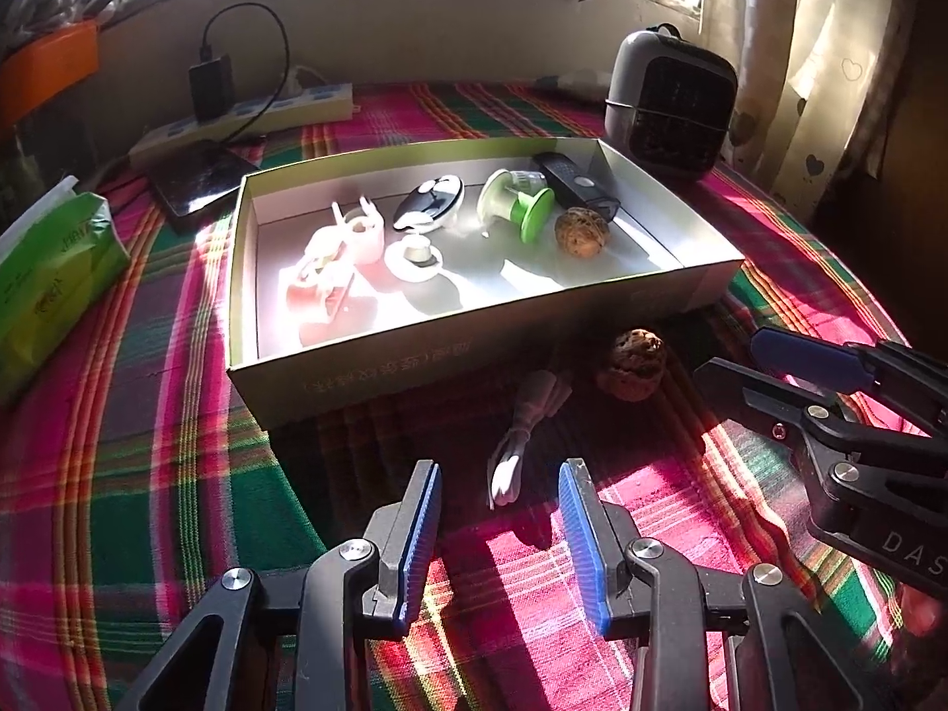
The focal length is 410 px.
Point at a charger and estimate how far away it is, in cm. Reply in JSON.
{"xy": [210, 88], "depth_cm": 25.3}
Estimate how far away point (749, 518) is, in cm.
13.4
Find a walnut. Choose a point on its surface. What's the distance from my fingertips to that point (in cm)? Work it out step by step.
Where the fingertips would meet: at (498, 473), depth ≈ 13.1 cm
Walnut: at (583, 233), depth ≈ 20.1 cm
Ahead = object depth - fingertip depth = 20.1 - 13.1 = 7.0 cm
Right of the fingertips ≈ 4.4 cm
Down from the fingertips ≈ -10.4 cm
Straight-line distance = √(ahead² + right² + down²) = √(7.0² + 4.4² + (-10.4)²) = 13.3 cm
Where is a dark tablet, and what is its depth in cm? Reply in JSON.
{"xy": [199, 181], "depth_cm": 22.3}
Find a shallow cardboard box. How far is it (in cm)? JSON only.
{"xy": [381, 374], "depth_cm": 13.6}
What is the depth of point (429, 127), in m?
0.326
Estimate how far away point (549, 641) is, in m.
0.102
